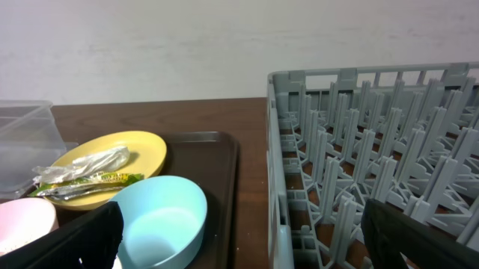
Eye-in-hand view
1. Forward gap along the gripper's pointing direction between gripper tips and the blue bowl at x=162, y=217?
6.0in
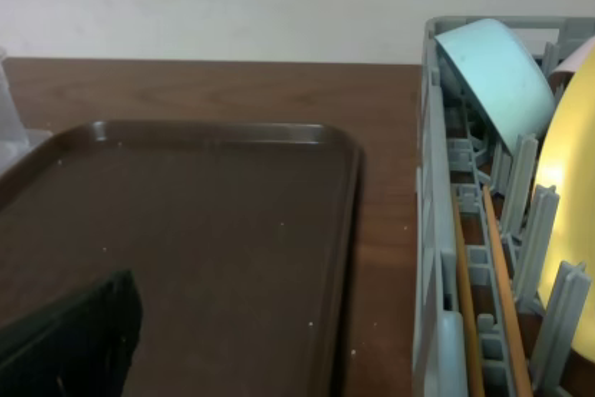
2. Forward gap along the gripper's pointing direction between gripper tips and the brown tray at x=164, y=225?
8.7in
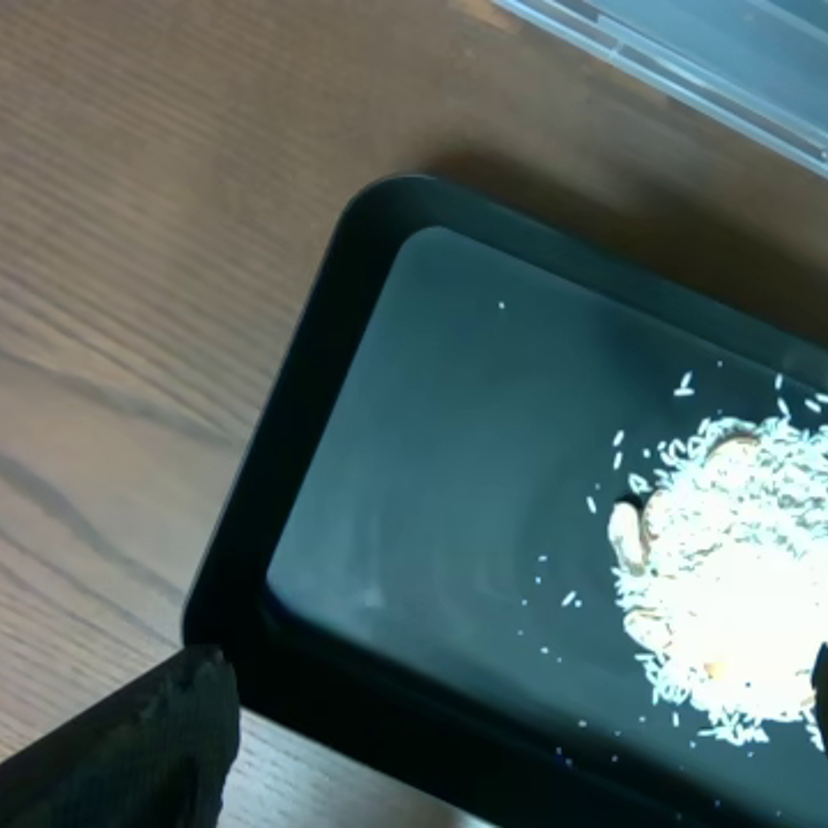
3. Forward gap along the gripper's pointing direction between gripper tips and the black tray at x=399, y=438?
6.9in
